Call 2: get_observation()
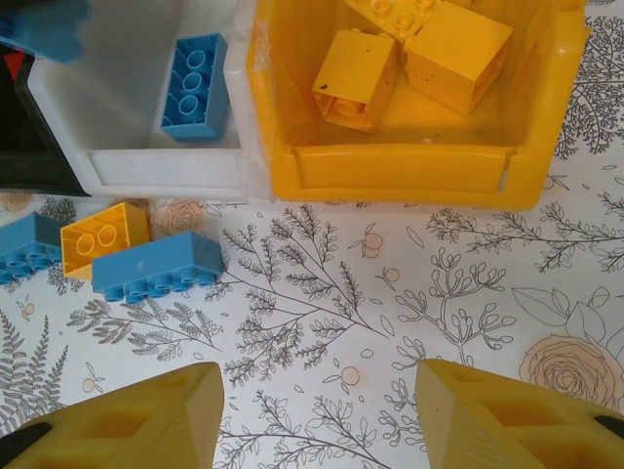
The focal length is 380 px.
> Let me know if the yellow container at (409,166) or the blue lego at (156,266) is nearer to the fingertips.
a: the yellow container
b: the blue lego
a
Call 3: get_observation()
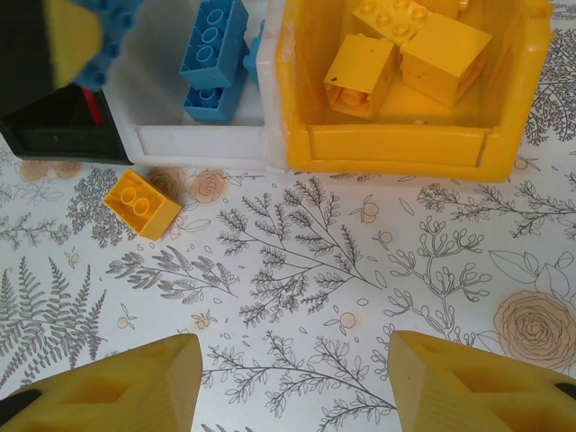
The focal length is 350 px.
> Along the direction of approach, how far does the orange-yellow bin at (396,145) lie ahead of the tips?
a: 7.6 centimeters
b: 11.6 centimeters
b
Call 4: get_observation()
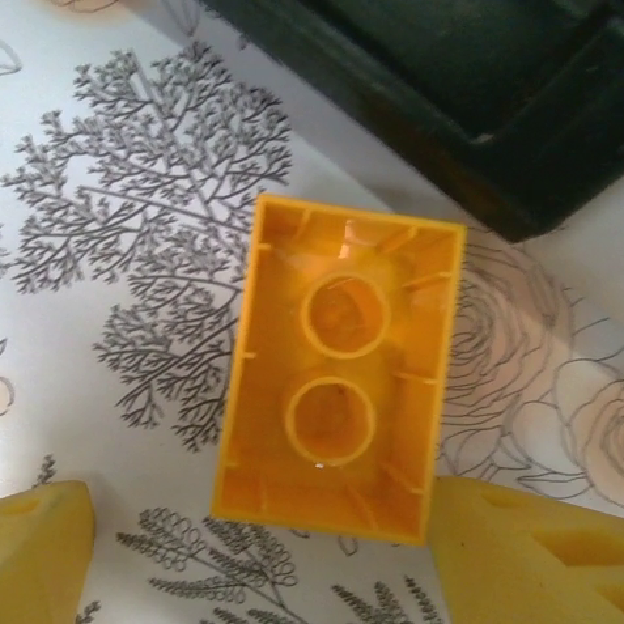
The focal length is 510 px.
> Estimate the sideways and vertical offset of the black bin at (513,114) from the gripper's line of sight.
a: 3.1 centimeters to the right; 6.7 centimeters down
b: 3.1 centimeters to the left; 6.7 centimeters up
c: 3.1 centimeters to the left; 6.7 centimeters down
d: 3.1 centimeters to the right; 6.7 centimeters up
d
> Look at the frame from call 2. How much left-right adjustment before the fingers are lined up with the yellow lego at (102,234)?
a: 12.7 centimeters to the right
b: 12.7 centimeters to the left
b
